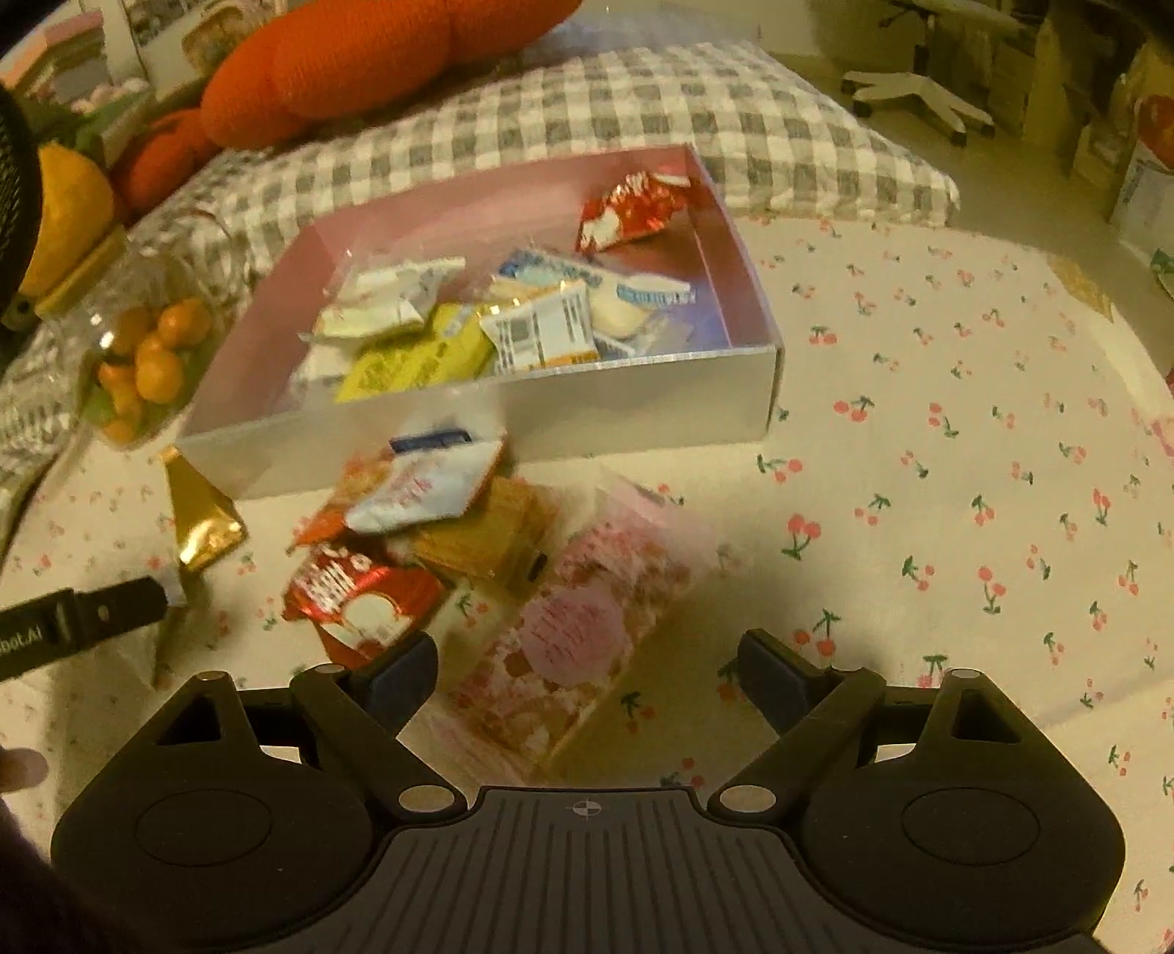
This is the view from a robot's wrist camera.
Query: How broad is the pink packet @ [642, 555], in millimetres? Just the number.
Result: 32
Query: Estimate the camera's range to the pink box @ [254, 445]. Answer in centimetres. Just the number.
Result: 19.7
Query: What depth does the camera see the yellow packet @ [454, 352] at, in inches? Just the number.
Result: 8.9
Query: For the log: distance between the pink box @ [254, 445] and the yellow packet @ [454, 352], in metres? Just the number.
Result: 0.095
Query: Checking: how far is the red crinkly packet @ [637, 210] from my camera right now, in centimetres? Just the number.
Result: 26.7
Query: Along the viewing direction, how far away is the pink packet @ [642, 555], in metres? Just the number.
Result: 0.158
